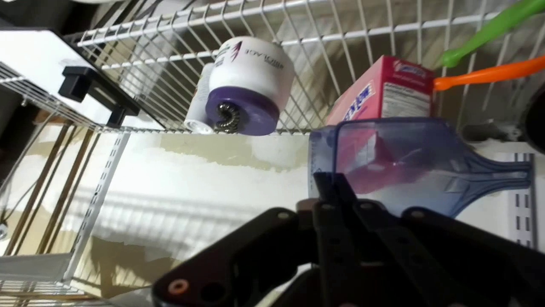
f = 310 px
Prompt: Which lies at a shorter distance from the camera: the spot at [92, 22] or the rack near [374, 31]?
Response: the rack near [374, 31]

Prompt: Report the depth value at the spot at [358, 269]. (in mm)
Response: The camera is 85 millimetres from the spot at [358, 269].

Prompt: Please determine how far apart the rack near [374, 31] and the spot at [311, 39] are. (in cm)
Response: About 6.8 centimetres.

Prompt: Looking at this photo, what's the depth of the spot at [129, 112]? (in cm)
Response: Around 60.1 centimetres.

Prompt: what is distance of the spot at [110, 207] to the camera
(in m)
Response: Maybe 0.752 metres.

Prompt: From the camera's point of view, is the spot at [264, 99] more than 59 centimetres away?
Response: no

